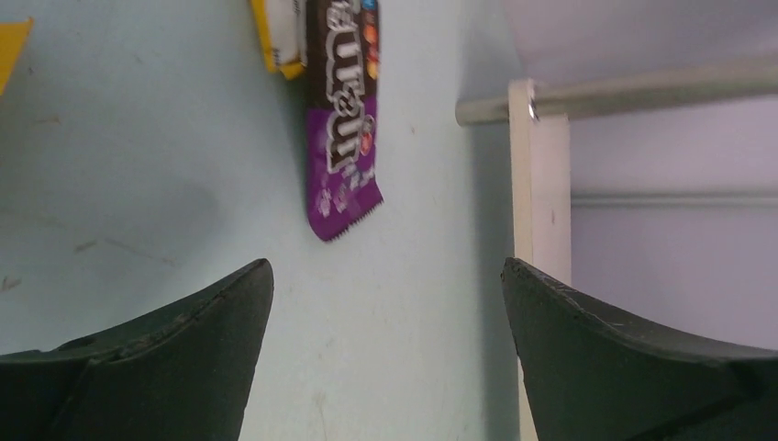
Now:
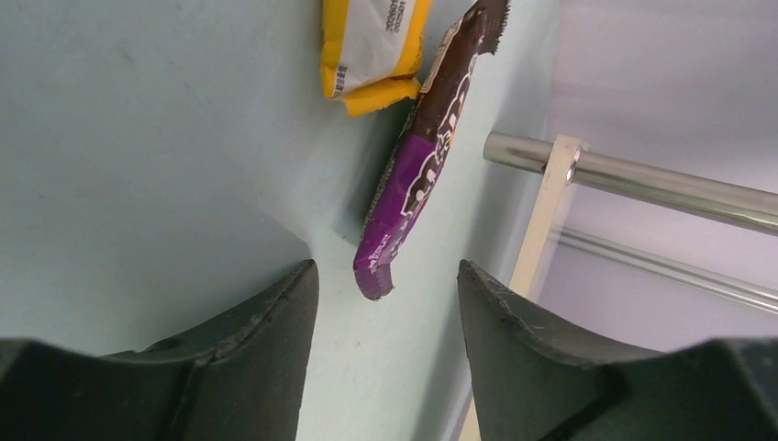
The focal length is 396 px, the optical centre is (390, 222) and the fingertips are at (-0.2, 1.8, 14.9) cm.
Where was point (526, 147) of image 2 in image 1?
[500, 102]
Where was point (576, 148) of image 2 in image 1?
[529, 86]
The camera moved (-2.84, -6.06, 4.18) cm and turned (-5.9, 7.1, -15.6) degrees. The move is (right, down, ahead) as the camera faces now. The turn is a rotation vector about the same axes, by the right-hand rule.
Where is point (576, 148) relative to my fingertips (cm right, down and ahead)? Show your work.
Same point in image 1: (529, 86)
Lens distortion: small
Corrected for the turn = (529, 86) rotated by (5.9, -7.1, 15.6) degrees = (517, 82)
Parallax in y = 82 − 148 = -66 px
Pixels from centre = 82 − 222 = -140 px
Depth = (focal length × move down − pixels from centre × move ahead) ÷ parallax = (396 × (-6.06) − (-140) × 4.18) ÷ (-66) = (-2399.76 − (-585.2)) ÷ (-66) = -1814.56 ÷ (-66) = 27.5 cm
Right of the camera = (x − centre x) × depth ÷ focal length = (576 − 390) × 27.5 ÷ 396 = 12.9 cm
Down from the camera = (y − centre y) × depth ÷ focal length = (148 − 222) × 27.5 ÷ 396 = -5.1 cm
From the fingertips = (right, down, depth) − fingertips = (12.9, -5.1, 27.5) − (-0.2, 1.8, 14.9) = (13.1, -6.9, 12.6) cm
Between the fingers? no
